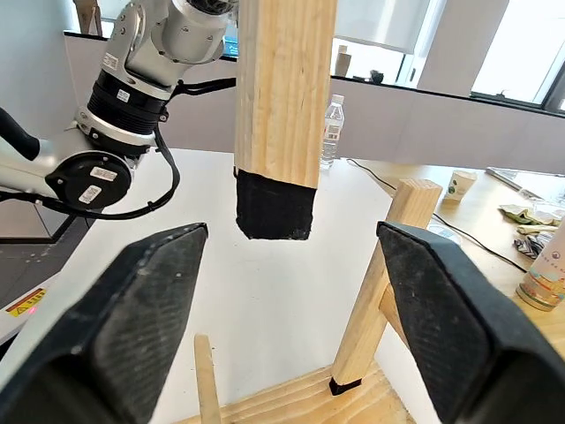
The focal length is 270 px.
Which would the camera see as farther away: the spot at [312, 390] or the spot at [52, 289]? the spot at [52, 289]
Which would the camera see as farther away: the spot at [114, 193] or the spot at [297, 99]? the spot at [114, 193]
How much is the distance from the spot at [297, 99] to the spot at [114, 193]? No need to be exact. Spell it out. twenty-six centimetres
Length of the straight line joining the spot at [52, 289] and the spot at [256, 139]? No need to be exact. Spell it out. forty-two centimetres
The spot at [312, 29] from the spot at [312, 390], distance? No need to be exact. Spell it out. thirty-three centimetres
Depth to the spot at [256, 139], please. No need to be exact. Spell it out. eleven centimetres
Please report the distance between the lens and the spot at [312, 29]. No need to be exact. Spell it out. ten centimetres
